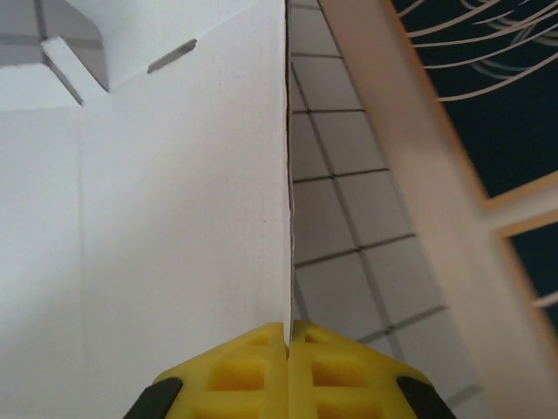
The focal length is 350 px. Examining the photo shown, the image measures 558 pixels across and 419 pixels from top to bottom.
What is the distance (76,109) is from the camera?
17.5 cm

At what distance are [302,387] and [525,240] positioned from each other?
378 millimetres

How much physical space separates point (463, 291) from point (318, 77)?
1.153ft

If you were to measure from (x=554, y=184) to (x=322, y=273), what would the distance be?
0.790ft

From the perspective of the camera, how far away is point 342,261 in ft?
1.345

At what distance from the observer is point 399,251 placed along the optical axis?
447 mm

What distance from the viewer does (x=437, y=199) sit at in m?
0.430

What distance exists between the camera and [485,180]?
374mm

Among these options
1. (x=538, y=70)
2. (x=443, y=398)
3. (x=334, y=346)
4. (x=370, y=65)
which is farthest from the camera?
(x=370, y=65)

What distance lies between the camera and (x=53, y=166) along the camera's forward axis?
0.171m

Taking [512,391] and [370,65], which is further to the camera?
[370,65]

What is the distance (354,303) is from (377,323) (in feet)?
0.118

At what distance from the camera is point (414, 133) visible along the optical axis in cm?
44.5

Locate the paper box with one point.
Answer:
(175, 219)

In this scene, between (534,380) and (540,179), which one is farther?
(534,380)

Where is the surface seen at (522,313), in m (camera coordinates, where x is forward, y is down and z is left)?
(0.359, 0.106, -0.257)

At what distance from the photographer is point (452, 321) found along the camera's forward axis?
0.436 metres

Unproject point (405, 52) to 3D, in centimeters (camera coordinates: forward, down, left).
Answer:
(43.8, -20.5, -16.3)
